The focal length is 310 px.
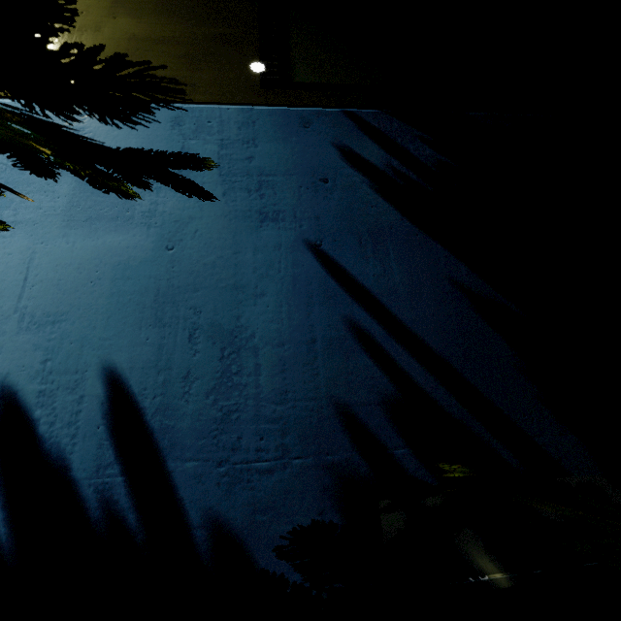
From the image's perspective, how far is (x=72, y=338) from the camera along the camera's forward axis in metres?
1.59

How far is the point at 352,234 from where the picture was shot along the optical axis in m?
1.94

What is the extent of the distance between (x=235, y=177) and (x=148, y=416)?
1.49 meters

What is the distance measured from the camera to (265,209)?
1944 mm

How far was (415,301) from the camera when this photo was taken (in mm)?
1825

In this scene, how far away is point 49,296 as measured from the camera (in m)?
1.65

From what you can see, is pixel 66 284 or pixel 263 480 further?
pixel 66 284

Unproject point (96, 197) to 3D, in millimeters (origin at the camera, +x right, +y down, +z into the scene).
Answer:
(-1287, -680, 1868)

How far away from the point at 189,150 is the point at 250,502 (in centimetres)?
209

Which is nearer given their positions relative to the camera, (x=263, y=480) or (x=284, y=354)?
(x=263, y=480)

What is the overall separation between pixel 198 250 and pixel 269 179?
67cm

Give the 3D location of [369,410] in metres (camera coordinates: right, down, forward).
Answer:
(0.30, 0.52, 1.60)

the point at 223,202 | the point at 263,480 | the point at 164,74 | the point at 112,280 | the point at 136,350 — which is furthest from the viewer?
the point at 164,74

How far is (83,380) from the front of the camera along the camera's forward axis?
153 cm

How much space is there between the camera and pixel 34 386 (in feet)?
4.92

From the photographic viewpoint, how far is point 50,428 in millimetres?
1446

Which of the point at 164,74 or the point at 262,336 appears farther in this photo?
the point at 164,74

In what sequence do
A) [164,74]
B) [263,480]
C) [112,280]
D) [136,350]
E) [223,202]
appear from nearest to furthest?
[263,480] → [136,350] → [112,280] → [223,202] → [164,74]

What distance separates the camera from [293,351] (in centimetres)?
166

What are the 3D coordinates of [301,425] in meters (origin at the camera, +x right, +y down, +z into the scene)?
(-0.05, 0.57, 1.55)

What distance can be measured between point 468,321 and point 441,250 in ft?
1.56

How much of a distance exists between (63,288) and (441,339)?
6.85 ft

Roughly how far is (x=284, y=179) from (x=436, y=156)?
110cm
